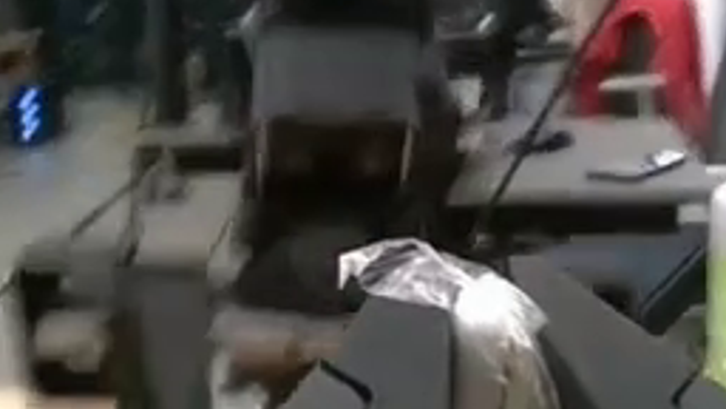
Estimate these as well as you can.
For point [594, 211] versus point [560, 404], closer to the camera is point [560, 404].
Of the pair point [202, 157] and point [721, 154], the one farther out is point [721, 154].
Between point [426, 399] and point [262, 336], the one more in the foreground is point [426, 399].
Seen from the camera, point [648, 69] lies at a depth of three hundred fifty-two centimetres.
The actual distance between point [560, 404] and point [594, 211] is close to one hundred fifteen centimetres.
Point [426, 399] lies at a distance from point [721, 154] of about two hundred thirty-seven centimetres.
